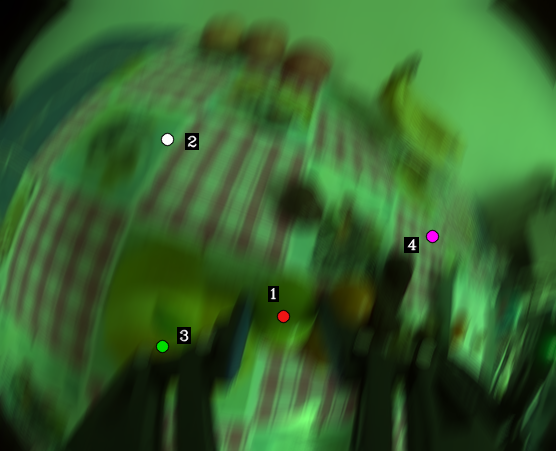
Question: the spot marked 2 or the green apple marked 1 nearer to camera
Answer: The green apple marked 1.

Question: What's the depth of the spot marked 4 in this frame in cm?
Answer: 24.5 cm.

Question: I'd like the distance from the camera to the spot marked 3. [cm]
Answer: 10.8 cm.

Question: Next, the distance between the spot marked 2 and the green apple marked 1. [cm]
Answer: 17.0 cm.

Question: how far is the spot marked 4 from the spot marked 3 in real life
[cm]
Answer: 32.7 cm.

